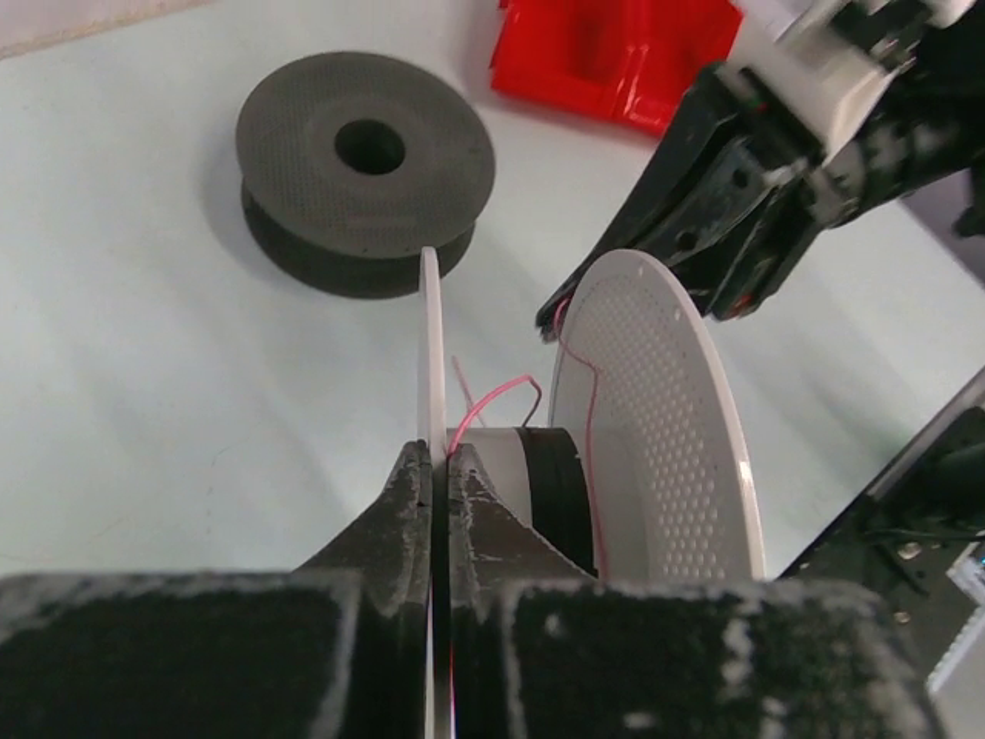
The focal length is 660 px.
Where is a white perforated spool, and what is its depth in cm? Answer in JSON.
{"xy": [670, 461], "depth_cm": 15.9}
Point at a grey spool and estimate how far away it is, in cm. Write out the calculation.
Location: (367, 157)
Opposite edges: (243, 174), (494, 174)
Size in the image = 494 - 243 = 251 px
Real size: about 19.0 cm
Depth = focal length * real size / size in the image = 660 * 19.0 / 251 = 50.0 cm
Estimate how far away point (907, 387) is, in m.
0.61
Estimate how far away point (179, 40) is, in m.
0.60
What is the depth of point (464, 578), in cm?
7.5
